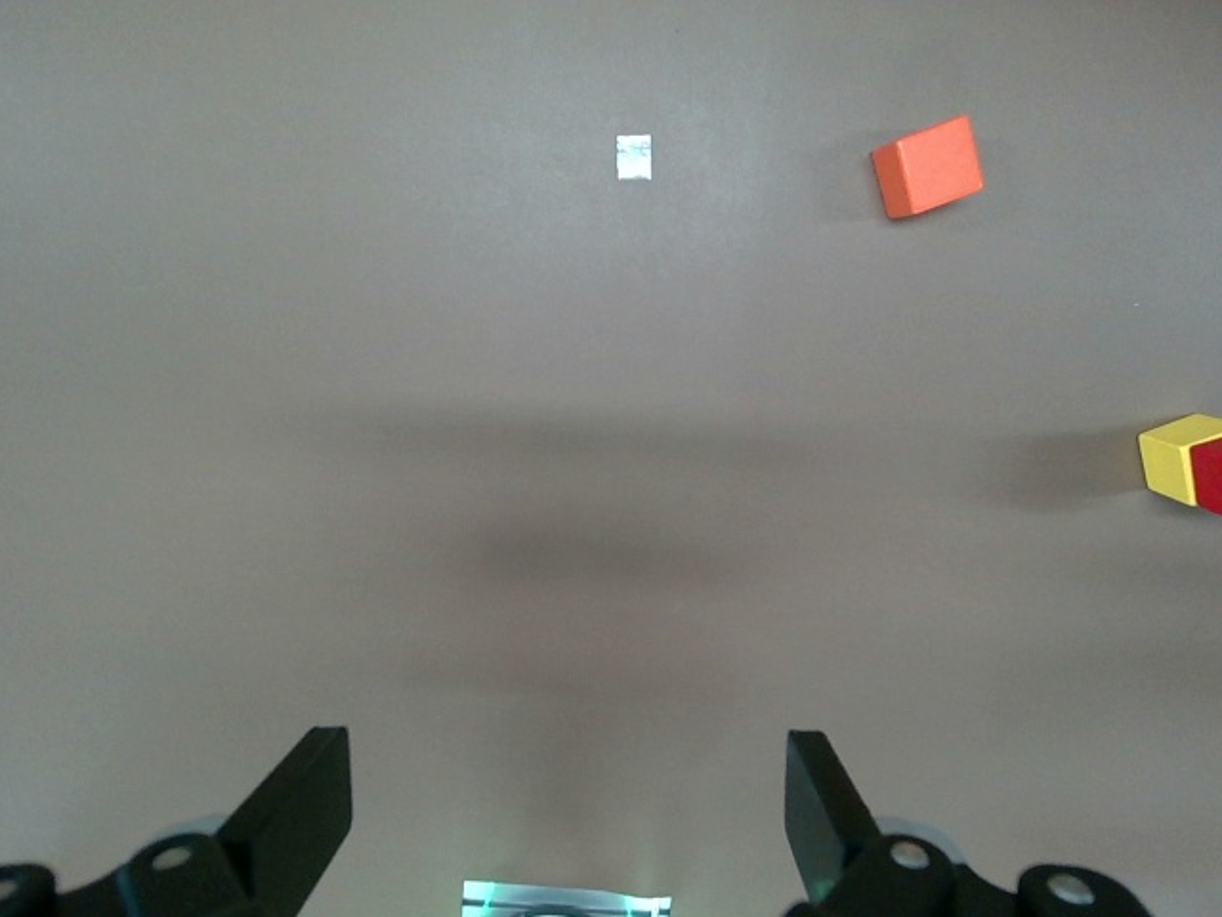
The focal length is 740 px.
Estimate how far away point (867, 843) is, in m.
0.113
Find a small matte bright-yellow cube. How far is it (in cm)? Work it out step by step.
Pixel: (1169, 444)
Edges: (1159, 494), (1187, 417)
Size in the image = sqrt((1187 - 1159)^2 + (494 - 417)^2) = 82 px
Physical size: about 6.2 cm
Depth = focal length * physical size / size in the image = 740 * 6.2 / 82 = 56.0 cm
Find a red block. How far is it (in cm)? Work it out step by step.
Pixel: (927, 170)
Edges: (915, 131), (941, 203)
Size in the image = sqrt((941 - 915)^2 + (203 - 131)^2) = 77 px
Physical size: about 4.9 cm
Depth = focal length * physical size / size in the image = 740 * 4.9 / 77 = 47.1 cm
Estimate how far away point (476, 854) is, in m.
0.672
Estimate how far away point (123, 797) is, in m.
0.656
